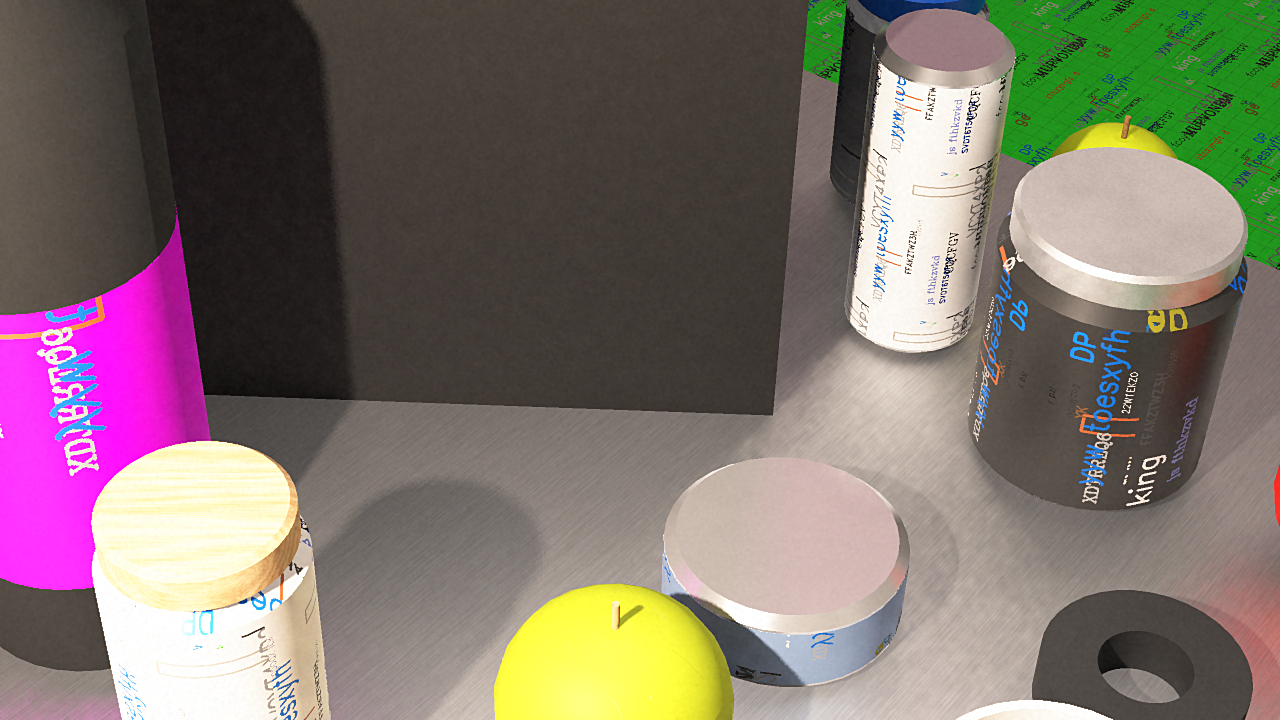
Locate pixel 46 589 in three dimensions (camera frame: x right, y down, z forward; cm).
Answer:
(-19.4, 7.5, 67.8)

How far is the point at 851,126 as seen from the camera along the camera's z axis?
89.1 cm

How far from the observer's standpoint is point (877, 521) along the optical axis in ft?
2.354

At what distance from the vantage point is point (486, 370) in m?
0.801

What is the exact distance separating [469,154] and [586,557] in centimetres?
15.1

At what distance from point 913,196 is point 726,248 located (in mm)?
81

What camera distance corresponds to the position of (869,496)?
0.727 m

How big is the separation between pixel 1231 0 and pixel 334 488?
191.1cm

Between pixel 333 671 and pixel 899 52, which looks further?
pixel 899 52

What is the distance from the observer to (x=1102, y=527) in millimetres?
768

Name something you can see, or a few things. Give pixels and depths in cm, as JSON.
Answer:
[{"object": "can", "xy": [788, 568], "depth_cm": 69.9}]

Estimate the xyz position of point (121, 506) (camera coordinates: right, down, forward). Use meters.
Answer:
(-0.144, 0.041, 0.575)

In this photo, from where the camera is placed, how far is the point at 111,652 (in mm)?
590

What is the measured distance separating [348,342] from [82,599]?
159 mm

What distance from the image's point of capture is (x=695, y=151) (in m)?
0.733

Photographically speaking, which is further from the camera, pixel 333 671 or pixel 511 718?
pixel 333 671

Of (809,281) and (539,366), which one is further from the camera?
(809,281)

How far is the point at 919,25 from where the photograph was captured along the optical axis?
0.782 meters
